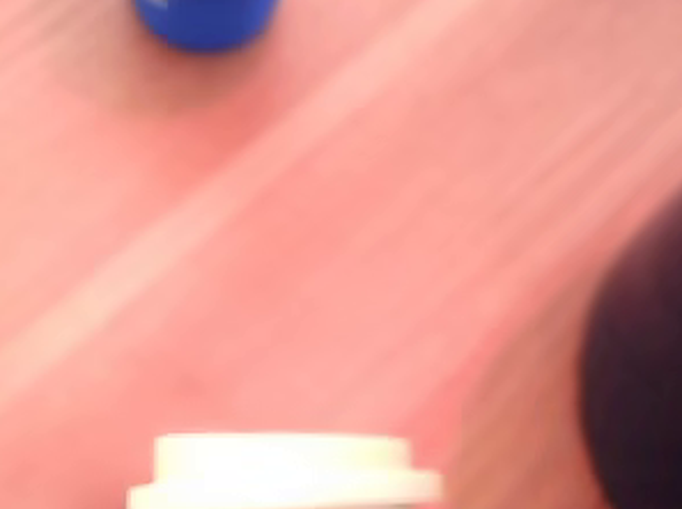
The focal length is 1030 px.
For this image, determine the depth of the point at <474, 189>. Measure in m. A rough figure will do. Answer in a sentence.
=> The camera sees the point at <474, 189> at a depth of 0.17 m.
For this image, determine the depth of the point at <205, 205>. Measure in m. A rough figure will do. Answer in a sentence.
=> The camera sees the point at <205, 205> at a depth of 0.16 m.
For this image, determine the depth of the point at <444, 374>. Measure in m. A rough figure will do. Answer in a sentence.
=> The camera sees the point at <444, 374> at a depth of 0.15 m.
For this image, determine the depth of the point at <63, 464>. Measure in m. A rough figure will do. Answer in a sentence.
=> The camera sees the point at <63, 464> at a depth of 0.14 m.
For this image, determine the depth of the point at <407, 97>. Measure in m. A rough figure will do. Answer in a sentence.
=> The camera sees the point at <407, 97> at a depth of 0.17 m.
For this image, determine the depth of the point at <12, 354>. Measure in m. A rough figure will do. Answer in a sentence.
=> The camera sees the point at <12, 354> at a depth of 0.14 m.
